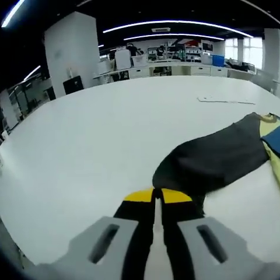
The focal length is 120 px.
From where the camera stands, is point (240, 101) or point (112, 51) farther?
point (112, 51)

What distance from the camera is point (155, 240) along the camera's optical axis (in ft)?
0.392

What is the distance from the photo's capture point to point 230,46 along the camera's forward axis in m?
3.694

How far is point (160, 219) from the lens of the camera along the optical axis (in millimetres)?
142

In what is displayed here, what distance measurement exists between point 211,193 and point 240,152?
0.119 metres

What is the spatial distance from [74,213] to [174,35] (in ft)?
23.961

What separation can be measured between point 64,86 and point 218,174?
105.33 inches

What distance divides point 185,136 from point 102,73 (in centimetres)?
241.6

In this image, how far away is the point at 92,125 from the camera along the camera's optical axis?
0.392 meters

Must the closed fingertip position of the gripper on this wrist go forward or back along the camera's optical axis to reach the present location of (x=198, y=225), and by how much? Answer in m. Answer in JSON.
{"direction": "back", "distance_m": 0.074}

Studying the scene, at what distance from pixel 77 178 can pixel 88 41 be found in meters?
3.179

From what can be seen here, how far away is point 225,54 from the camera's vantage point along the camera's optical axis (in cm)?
431.1

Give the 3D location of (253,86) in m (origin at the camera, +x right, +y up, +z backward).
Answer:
(0.923, 0.451, -0.608)

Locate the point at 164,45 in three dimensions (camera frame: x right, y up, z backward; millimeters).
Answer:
(1109, 4884, -4920)

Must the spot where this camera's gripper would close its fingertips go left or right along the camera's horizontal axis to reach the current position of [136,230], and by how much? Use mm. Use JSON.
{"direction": "left", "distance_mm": 17}

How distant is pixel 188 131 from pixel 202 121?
0.066m

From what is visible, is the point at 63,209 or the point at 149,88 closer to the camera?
the point at 63,209

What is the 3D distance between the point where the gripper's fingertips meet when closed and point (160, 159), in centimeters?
11.0

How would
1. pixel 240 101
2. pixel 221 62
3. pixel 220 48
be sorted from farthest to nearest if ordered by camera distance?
pixel 220 48, pixel 221 62, pixel 240 101

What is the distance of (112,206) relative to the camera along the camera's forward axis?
6.67 inches

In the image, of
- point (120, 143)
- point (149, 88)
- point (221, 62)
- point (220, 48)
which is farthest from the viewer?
point (220, 48)

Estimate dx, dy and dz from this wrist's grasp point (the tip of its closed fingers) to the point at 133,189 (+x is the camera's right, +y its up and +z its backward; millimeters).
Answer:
(-26, -33, -66)

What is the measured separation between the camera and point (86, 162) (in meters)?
0.258

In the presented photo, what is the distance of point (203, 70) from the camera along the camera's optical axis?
1.806 m

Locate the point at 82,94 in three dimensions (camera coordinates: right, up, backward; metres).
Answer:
(-0.463, 0.347, -0.850)

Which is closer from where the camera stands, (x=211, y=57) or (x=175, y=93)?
(x=175, y=93)

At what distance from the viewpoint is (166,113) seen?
0.371m
